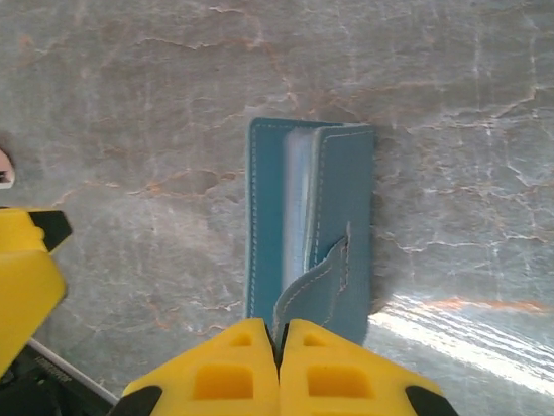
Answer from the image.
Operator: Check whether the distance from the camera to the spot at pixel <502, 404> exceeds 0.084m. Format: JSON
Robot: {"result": true}
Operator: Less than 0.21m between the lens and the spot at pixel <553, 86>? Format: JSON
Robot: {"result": true}
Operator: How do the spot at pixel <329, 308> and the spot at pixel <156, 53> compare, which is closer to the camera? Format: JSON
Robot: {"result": "spot at pixel <329, 308>"}
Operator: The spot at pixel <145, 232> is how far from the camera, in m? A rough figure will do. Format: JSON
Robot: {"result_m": 0.29}
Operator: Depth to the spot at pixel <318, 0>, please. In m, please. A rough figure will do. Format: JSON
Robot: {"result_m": 0.20}
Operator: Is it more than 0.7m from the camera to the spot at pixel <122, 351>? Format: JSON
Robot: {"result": false}
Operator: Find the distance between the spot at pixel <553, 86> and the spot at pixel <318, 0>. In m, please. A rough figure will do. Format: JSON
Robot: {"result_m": 0.12}
